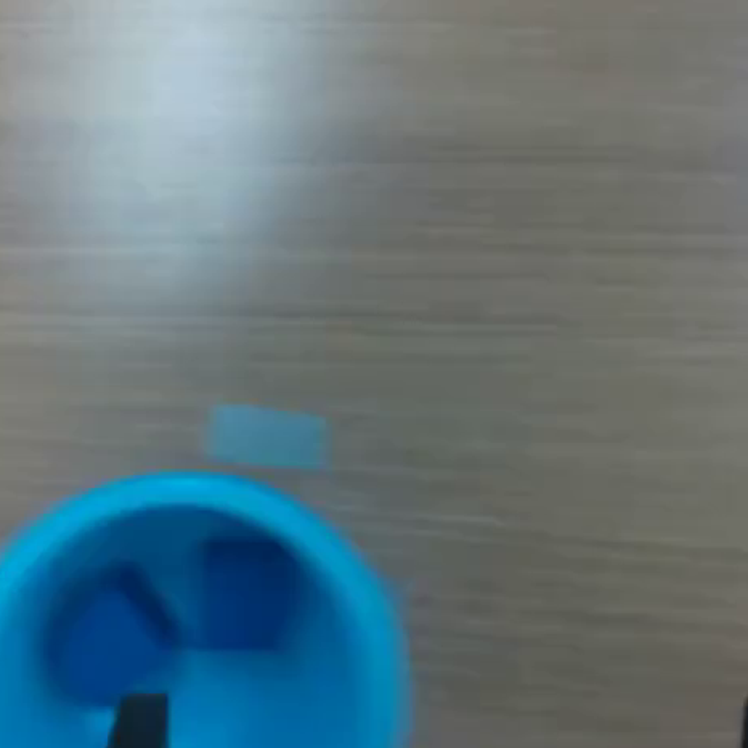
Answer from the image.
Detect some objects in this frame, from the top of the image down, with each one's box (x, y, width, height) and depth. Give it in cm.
1. light blue tape piece: [205, 404, 124, 66], 28.5 cm
2. dark blue cube: [199, 539, 100, 111], 27.8 cm
3. dark blue cube: [50, 568, 123, 137], 26.0 cm

